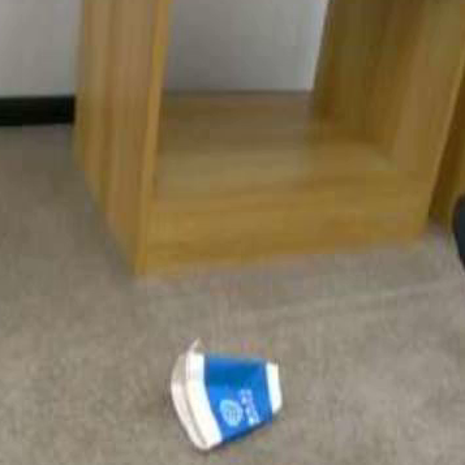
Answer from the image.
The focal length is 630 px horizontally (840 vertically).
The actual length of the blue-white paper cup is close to 0.13 m.
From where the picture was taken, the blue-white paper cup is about 0.73 m away.
